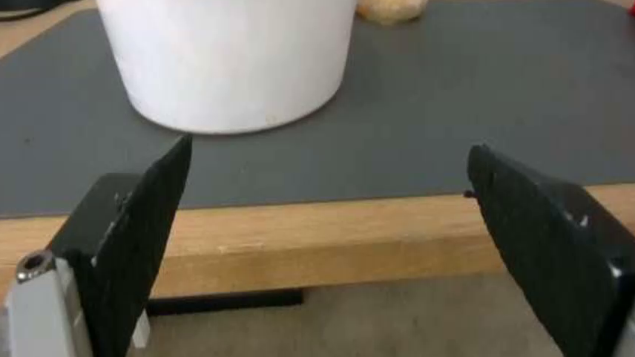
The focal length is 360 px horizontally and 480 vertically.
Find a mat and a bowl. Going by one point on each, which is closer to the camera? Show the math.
Mat: pixel (464, 89), depth ≈ 33.3 cm
Bowl: pixel (228, 29), depth ≈ 22.9 cm
Compare the depths: 22.9 < 33.3
Answer: bowl
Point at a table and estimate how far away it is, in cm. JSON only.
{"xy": [301, 236], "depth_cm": 20.4}
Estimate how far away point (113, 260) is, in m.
0.083
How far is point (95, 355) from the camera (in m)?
0.080
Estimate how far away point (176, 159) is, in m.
0.120
